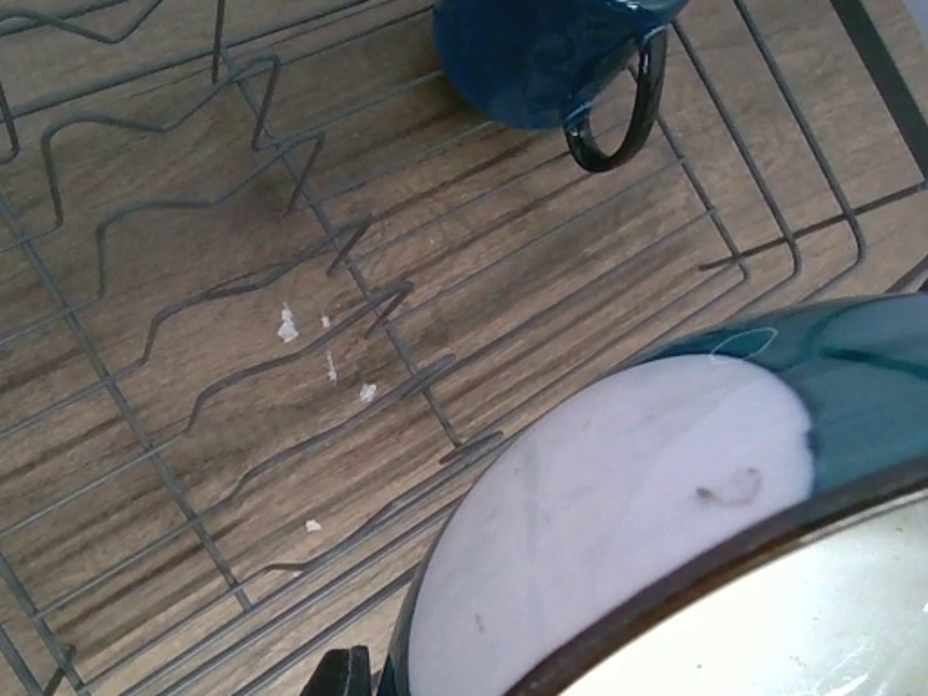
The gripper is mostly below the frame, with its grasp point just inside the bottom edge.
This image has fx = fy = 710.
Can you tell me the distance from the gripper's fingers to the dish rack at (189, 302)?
It's 0.233 m.
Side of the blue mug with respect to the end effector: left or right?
Hmm, right.
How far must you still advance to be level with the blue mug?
Close to 0.255 m.
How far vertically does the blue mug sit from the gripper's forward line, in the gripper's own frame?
Around 0.090 m up, I think.
